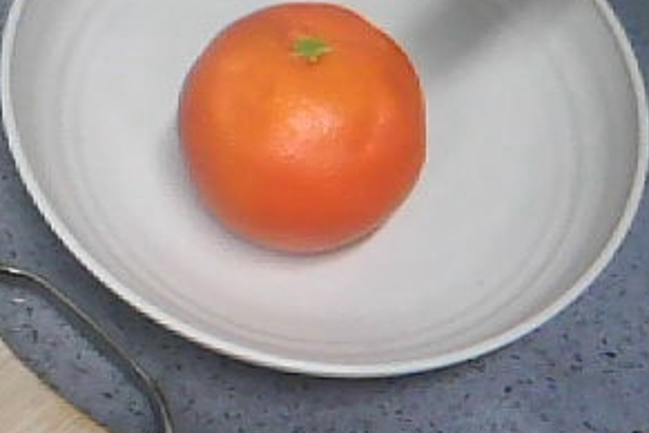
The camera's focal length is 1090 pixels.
Carrying the orange at (299, 101) to the plate at (518, 213) means a horizontal move to the right in the frame.
Sliding the plate at (518, 213) over to the orange at (299, 101) would move it in the image in this vertical direction: up.
